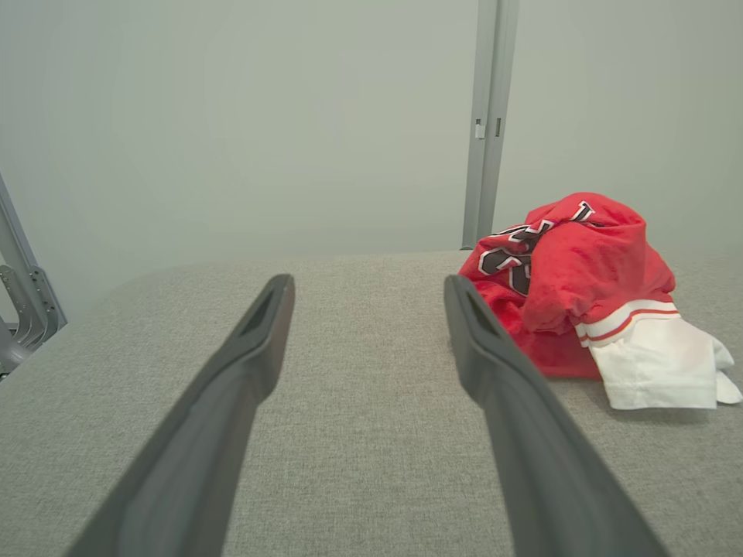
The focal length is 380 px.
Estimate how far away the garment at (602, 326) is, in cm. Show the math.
True span: about 15.5 cm
Opposite edges: (528, 213), (656, 408)
Apparent span = sqrt((656 - 528)^2 + (408 - 213)^2) = 233 px
Depth = focal length * true span / apparent span = 380 * 15.5 / 233 = 25.3 cm
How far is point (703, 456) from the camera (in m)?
0.221
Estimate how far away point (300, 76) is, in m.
0.697
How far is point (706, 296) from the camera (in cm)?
36.7
